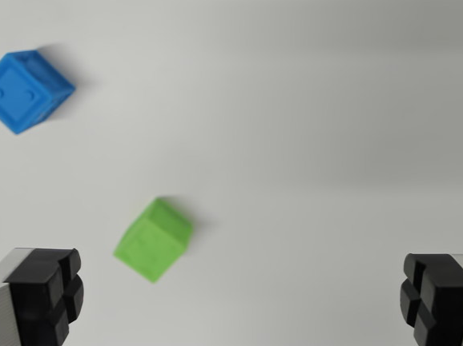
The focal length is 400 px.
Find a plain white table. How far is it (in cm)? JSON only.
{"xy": [324, 122], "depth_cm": 42.9}
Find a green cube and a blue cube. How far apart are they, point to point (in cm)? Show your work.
Green cube: at (155, 237), depth ≈ 41.0 cm
Blue cube: at (26, 89), depth ≈ 37.3 cm
Gap in the image plane ≈ 18.0 cm
Depth gap = 41.0 − 37.3 = 3.7 cm
Straight-line distance = √(gap in the image plane² + depth gap²) = √(18.0² + 3.7²) = 18.4 cm
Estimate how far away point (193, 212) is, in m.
0.458
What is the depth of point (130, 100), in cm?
41.9
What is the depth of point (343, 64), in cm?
41.2
